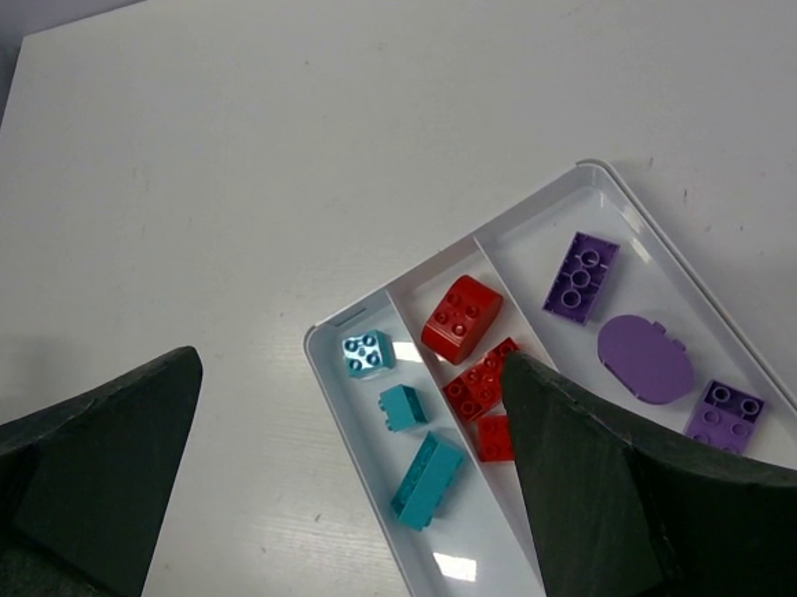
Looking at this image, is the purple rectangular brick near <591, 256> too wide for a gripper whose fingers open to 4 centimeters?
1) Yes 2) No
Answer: 2
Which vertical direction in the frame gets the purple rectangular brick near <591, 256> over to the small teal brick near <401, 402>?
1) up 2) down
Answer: 2
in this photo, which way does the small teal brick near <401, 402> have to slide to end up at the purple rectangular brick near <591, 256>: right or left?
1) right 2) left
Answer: 1
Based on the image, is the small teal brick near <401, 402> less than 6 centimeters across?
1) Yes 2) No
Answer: 1
